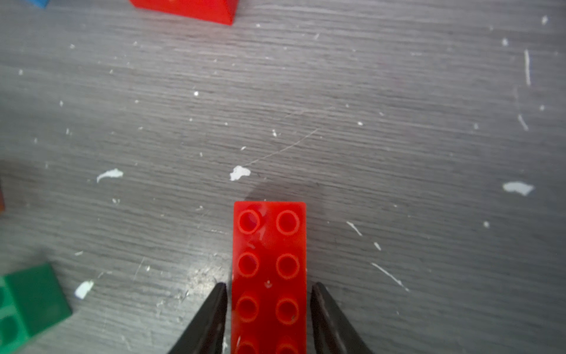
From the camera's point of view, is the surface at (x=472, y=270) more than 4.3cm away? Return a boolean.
True

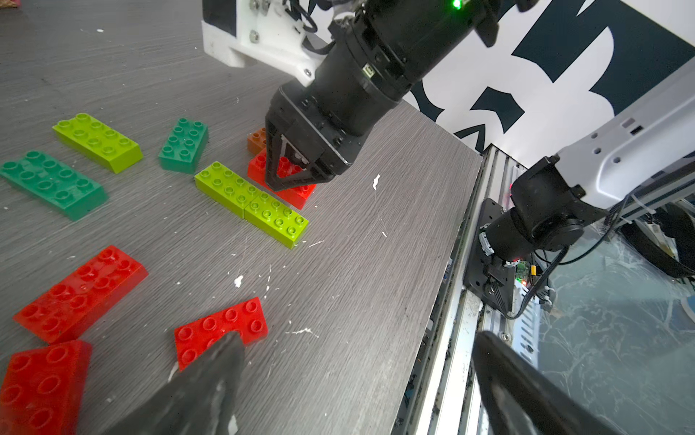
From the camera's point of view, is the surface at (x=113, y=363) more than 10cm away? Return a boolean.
True

